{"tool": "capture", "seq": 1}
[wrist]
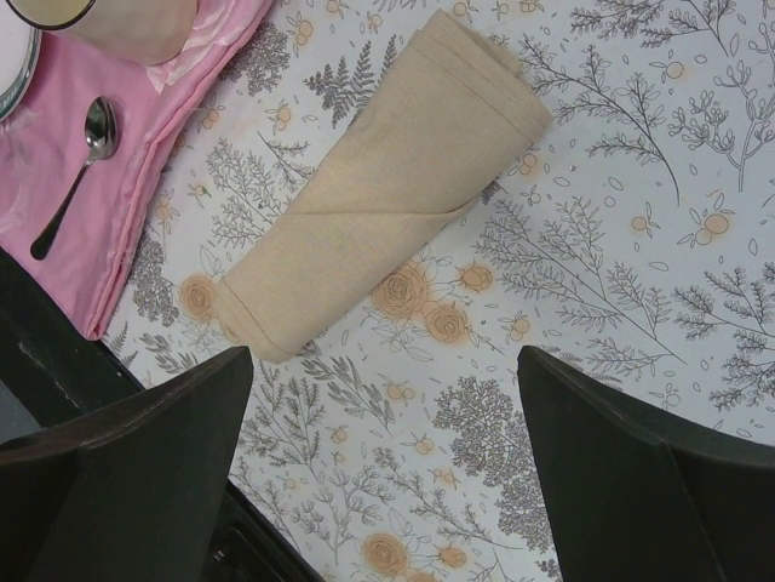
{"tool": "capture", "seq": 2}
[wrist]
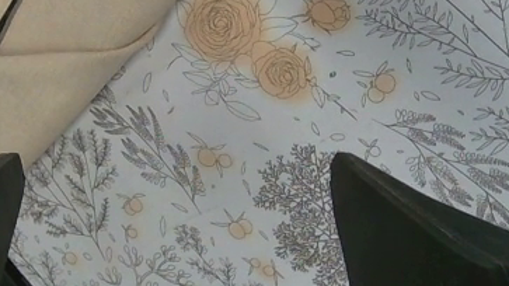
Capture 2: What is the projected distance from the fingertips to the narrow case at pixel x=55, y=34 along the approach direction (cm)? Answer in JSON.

{"answer_cm": 14.3}

